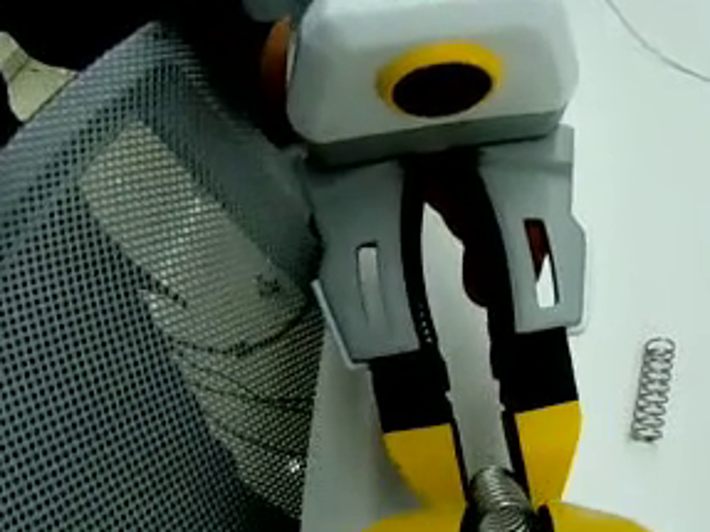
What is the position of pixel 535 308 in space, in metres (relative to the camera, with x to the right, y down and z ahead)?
(0.051, 0.012, 0.143)

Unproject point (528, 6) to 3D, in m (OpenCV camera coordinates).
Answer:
(0.032, -0.053, 0.092)

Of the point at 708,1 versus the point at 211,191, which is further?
the point at 708,1

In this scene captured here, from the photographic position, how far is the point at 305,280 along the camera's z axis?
29.8 cm

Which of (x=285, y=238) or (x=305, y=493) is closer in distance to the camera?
(x=305, y=493)

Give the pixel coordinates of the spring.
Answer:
(500, 515)

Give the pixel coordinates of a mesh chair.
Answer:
(80,394)

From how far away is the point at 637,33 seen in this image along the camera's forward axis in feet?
1.39

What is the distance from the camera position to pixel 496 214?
14.9cm

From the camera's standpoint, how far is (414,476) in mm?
143

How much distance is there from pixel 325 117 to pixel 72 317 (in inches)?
5.30

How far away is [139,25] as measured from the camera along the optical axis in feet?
0.70

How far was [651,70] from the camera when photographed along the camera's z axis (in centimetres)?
37.8

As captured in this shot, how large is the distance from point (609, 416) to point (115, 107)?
0.26 metres

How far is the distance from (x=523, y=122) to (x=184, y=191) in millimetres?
165

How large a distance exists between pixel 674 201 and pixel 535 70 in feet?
0.77

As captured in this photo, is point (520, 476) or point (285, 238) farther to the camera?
point (285, 238)

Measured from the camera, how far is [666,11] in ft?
1.48

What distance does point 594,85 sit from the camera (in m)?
0.37
